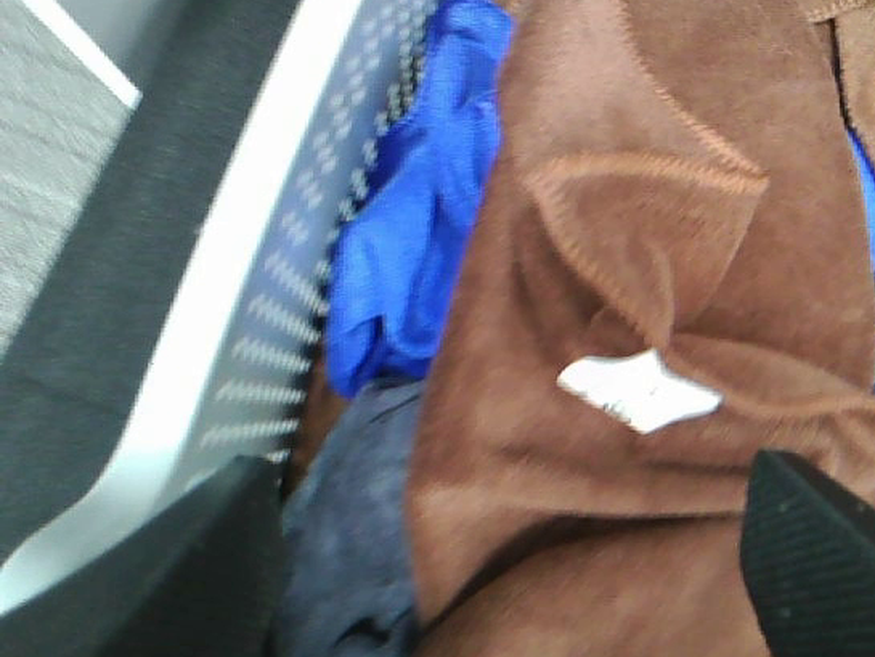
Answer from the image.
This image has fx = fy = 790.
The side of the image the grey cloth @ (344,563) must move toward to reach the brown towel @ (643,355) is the right.
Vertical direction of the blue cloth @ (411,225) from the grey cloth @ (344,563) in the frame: up
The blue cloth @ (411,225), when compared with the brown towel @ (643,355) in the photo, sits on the left.
